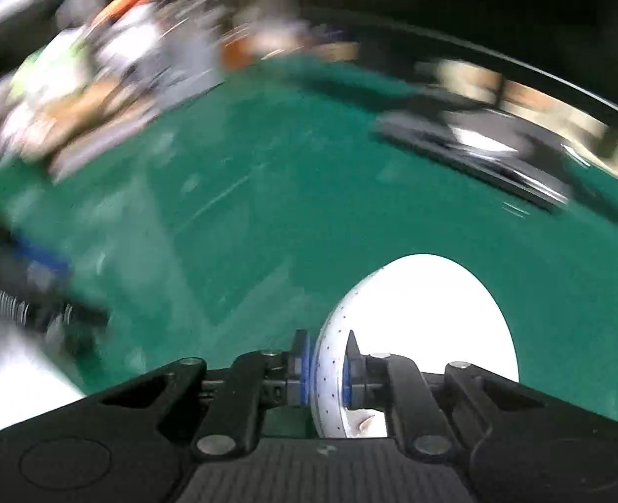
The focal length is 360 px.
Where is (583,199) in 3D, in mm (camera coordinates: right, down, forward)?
(321, -60, 341)

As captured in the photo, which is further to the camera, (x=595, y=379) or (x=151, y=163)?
(x=151, y=163)

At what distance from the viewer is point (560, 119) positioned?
57.8 centimetres

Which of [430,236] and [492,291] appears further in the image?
[430,236]

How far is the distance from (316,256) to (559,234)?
245 millimetres

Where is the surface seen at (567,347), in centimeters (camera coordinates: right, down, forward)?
(20.1, 7.6, 22.9)

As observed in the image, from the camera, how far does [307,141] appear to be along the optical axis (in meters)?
0.411

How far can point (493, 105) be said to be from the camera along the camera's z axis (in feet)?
1.400

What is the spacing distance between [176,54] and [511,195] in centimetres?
50.2

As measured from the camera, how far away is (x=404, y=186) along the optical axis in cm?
35.5

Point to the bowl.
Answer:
[417, 325]

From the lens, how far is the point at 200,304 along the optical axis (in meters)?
0.271

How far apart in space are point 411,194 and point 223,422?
31.8cm

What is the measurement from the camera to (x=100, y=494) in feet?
0.123

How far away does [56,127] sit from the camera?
0.371 m

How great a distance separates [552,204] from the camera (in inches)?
12.63

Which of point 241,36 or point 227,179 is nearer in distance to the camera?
point 227,179

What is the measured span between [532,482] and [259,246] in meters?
0.280
